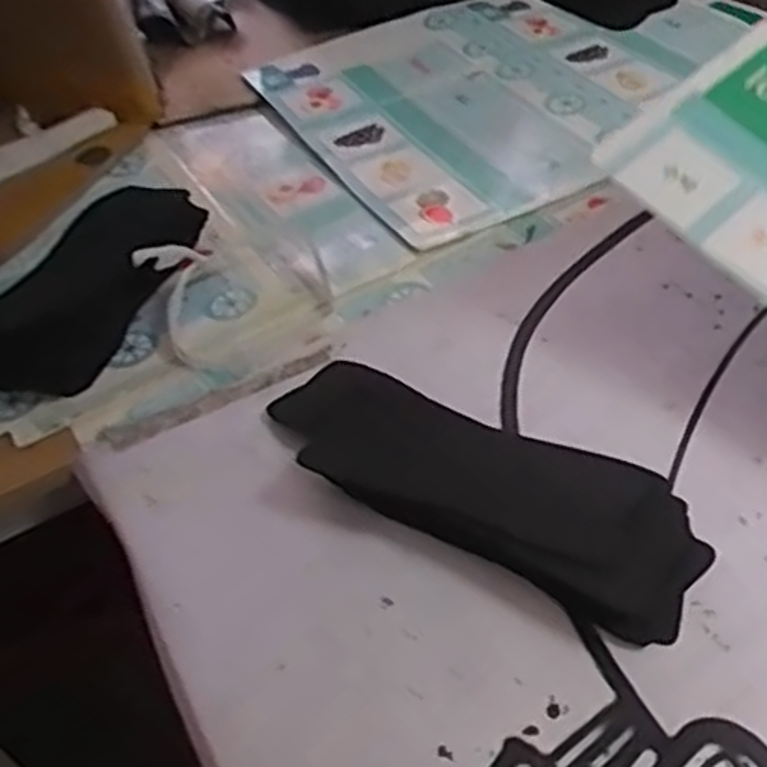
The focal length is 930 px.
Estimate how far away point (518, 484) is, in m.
0.535
